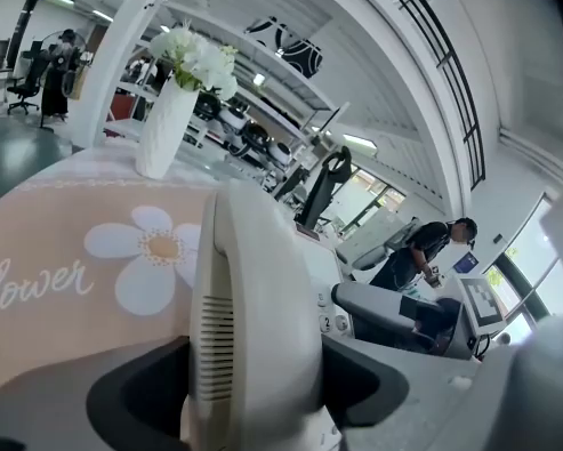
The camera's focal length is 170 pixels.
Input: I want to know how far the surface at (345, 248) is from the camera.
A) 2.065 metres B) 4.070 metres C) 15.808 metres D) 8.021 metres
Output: B
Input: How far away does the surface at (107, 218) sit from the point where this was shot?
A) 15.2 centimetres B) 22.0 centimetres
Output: A
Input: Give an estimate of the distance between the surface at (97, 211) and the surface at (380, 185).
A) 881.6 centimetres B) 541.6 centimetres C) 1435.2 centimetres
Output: B
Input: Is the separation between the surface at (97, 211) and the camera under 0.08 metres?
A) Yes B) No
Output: B
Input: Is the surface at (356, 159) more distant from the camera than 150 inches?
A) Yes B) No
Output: A
